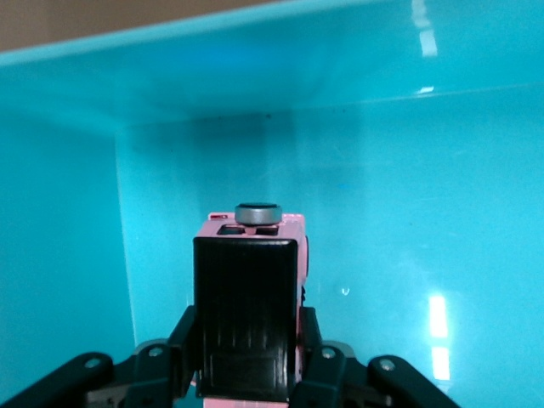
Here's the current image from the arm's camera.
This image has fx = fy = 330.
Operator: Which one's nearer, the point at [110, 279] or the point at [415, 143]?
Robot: The point at [415, 143].
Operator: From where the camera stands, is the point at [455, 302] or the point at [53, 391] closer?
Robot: The point at [53, 391].
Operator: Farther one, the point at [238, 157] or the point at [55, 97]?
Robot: The point at [238, 157].
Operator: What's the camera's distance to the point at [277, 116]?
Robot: 20.2 cm.
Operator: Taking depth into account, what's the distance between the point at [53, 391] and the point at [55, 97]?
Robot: 14.2 cm.
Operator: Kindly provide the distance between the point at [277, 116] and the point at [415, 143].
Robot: 8.2 cm.
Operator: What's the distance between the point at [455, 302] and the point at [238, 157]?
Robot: 15.7 cm.
